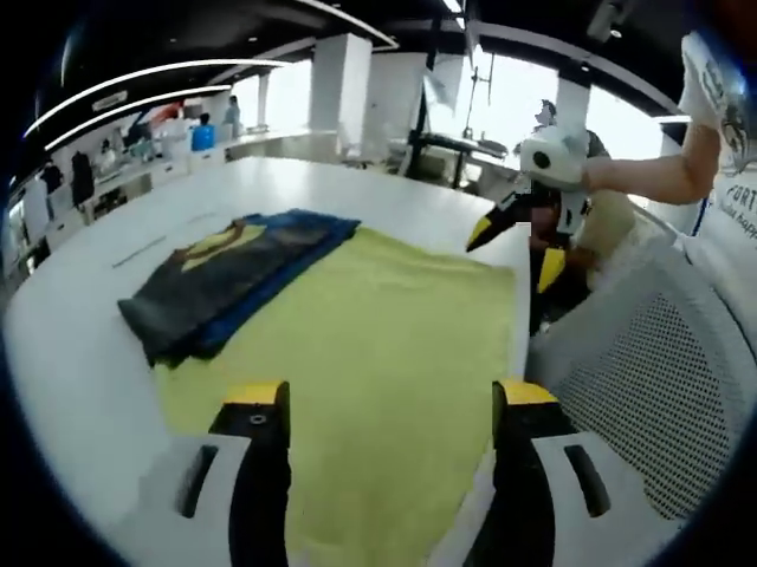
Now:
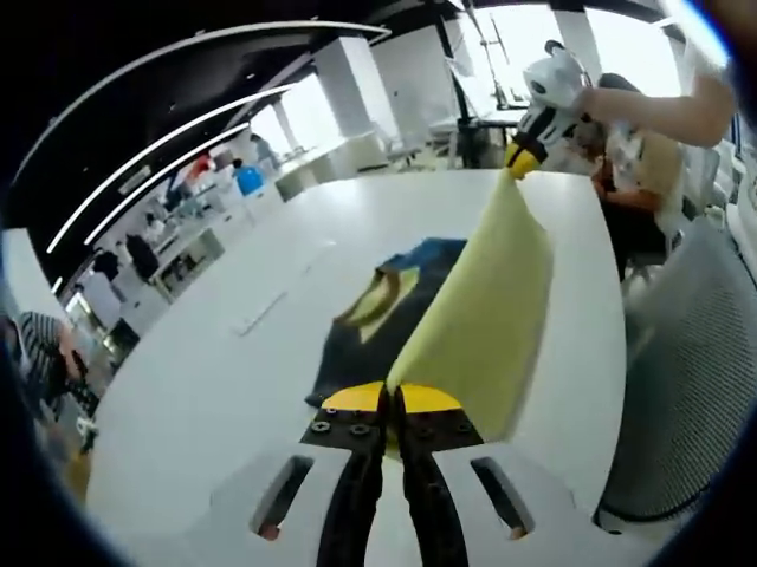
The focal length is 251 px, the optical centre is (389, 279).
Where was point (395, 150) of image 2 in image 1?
[350, 156]
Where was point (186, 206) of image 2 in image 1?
[141, 146]
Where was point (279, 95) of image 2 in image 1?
[270, 68]
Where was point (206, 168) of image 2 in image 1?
[175, 115]
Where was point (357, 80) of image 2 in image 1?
[344, 80]
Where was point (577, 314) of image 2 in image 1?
[460, 331]
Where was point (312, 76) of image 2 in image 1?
[307, 61]
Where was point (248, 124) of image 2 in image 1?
[230, 87]
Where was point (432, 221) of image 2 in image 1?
[332, 205]
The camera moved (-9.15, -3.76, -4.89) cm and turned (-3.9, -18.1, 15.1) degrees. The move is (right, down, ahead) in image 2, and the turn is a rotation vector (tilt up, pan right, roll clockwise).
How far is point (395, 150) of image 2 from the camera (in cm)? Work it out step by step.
In image 1: (350, 156)
Lens distortion: too large to triangulate
Depth by eye ≈ 314.5 cm
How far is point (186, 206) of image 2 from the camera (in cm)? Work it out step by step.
In image 1: (141, 146)
Lens distortion: too large to triangulate
Depth by eye ≈ 378.2 cm
